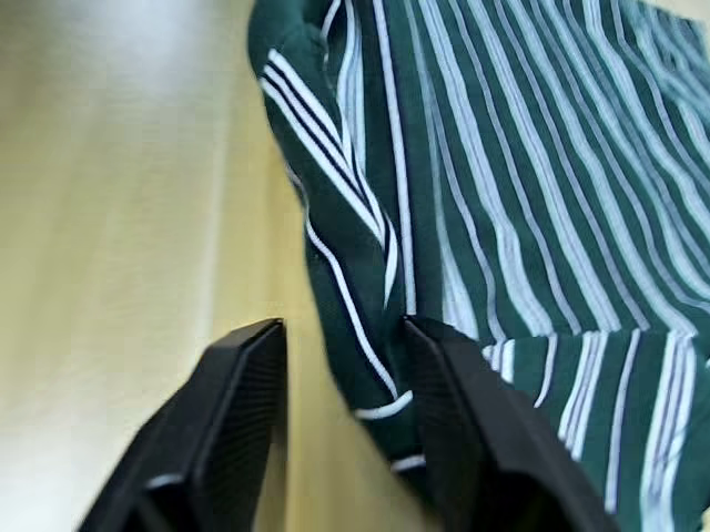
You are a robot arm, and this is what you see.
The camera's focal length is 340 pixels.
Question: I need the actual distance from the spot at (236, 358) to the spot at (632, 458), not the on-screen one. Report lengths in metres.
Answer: 0.125 m

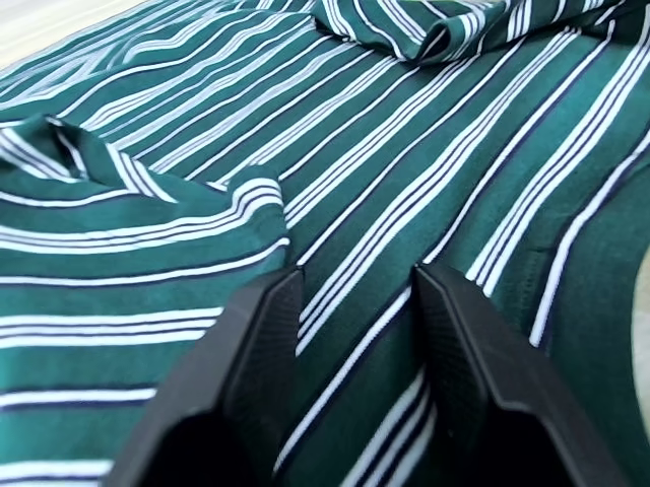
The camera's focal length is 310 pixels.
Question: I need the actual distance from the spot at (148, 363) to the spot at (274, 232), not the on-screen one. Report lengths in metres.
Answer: 0.055 m

